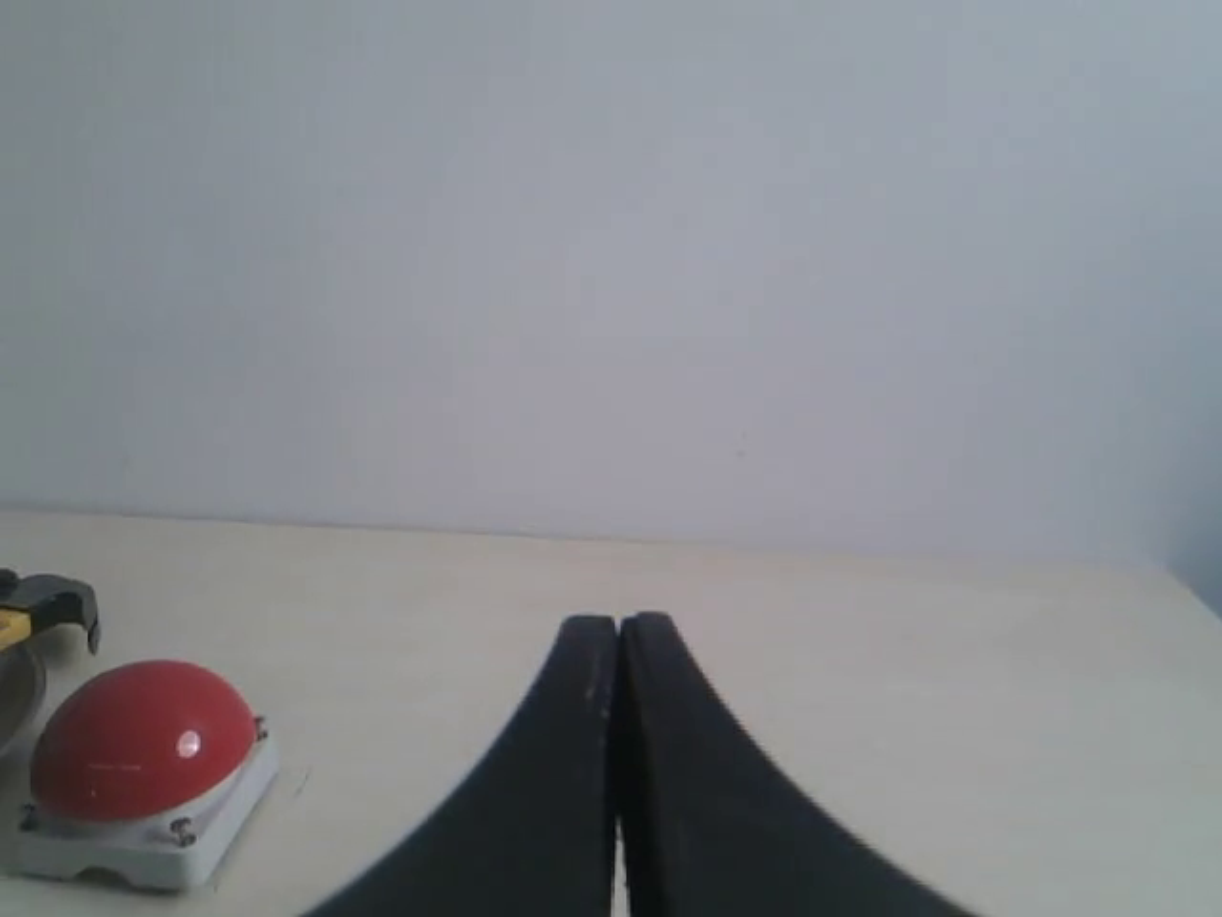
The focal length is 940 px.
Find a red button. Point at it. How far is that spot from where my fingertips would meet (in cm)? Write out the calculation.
Where the fingertips would meet: pixel (620, 682), depth ≈ 12.0 cm
Red button: pixel (149, 734), depth ≈ 40.1 cm
Ahead = object depth - fingertip depth = 40.1 - 12.0 = 28.1 cm
Right of the fingertips ≈ -19.5 cm
Down from the fingertips ≈ 10.0 cm
Straight-line distance = sqrt(ahead^2 + right^2 + down^2) = sqrt(28.1^2 + (-19.5)^2 + 10.0^2) = 35.6 cm
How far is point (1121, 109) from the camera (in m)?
0.604
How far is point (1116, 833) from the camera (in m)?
0.462
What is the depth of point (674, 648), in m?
0.104
